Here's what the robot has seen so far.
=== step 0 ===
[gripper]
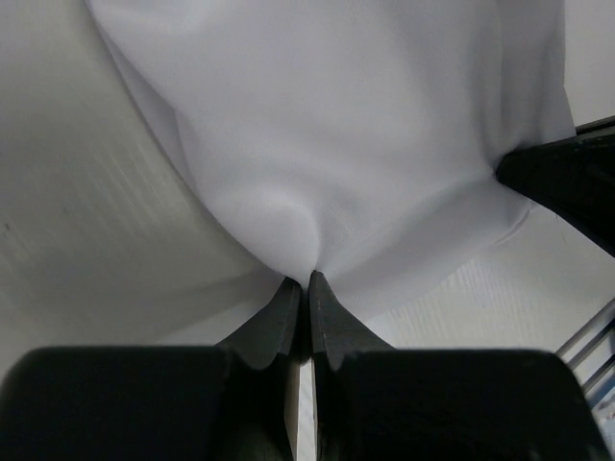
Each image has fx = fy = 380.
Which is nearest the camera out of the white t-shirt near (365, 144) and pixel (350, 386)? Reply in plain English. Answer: It looks like pixel (350, 386) is nearer.
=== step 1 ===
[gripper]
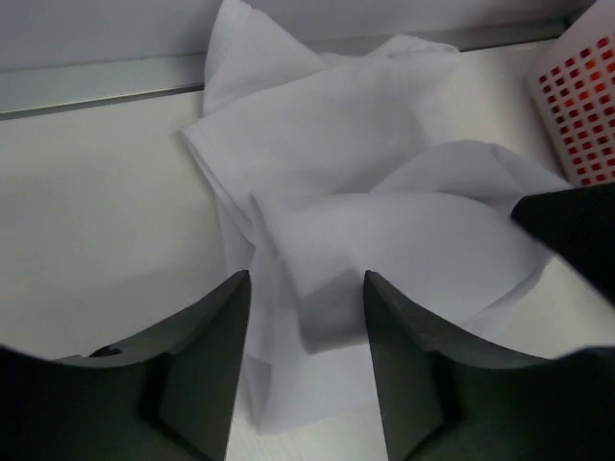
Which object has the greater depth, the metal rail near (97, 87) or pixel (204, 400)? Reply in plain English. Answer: The metal rail near (97, 87) lies farther out.
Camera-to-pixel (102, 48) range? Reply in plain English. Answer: I'd say 19.6 centimetres.
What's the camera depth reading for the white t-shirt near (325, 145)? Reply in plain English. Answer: Close to 23.1 centimetres.
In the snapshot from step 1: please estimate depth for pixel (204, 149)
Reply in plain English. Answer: It's 20.4 centimetres away.
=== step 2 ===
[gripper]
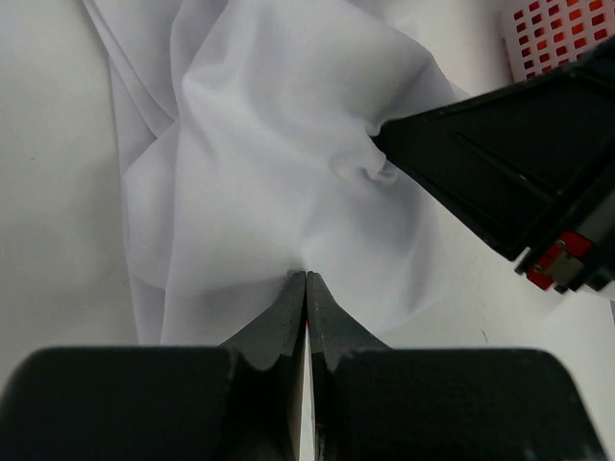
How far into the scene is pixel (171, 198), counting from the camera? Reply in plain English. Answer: About 14.5 centimetres.
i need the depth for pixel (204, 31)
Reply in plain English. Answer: Roughly 15.3 centimetres.
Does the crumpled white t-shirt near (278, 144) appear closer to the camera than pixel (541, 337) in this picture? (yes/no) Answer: Yes.
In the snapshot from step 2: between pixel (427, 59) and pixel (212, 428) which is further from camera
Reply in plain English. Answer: Pixel (427, 59) is farther.
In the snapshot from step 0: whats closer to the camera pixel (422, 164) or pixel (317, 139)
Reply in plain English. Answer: That's pixel (317, 139).
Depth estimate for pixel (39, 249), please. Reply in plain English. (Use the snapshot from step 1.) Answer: 17.2 centimetres or so.
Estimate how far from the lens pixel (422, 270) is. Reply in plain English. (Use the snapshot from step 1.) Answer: Depth: 16.5 centimetres.
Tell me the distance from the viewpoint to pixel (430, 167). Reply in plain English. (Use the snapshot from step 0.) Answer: The camera is 16.0 centimetres from pixel (430, 167).
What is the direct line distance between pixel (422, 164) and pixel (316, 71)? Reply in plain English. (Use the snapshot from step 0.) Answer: It's about 6.0 centimetres.
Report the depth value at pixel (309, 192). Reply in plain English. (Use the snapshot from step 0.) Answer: Close to 13.9 centimetres.
